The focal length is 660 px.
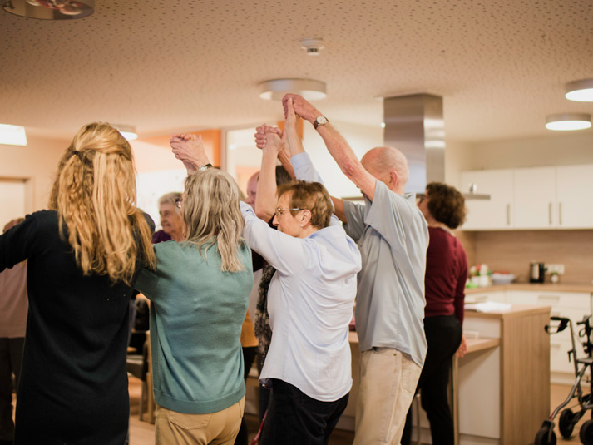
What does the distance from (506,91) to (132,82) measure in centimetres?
268

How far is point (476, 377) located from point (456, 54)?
195cm

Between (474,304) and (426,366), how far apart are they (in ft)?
4.09

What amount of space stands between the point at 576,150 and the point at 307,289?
618cm

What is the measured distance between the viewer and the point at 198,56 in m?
3.82

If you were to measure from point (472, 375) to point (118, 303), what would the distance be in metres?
2.96

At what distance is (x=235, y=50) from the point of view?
372 centimetres

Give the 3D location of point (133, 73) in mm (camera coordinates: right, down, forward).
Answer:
(-1049, -958, 4221)

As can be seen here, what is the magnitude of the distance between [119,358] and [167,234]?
2273 mm

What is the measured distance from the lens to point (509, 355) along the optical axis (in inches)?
161

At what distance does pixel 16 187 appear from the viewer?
7.54 metres

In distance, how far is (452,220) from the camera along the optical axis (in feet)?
11.9

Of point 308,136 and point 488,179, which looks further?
point 488,179

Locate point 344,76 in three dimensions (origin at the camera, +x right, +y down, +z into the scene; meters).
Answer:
(0.32, -0.97, 4.40)

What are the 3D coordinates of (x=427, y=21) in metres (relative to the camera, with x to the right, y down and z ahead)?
(0.63, -0.97, 3.19)

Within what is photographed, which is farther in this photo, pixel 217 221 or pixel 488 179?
pixel 488 179

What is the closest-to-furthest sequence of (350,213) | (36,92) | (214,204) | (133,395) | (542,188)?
(214,204), (350,213), (36,92), (133,395), (542,188)

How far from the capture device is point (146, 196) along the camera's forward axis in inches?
287

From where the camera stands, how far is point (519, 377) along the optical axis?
4.18 meters

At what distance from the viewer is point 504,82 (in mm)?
4559

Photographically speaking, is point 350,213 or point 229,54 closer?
point 350,213

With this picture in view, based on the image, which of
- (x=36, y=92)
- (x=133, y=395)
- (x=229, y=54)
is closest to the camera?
(x=229, y=54)

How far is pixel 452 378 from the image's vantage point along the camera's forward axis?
12.5ft
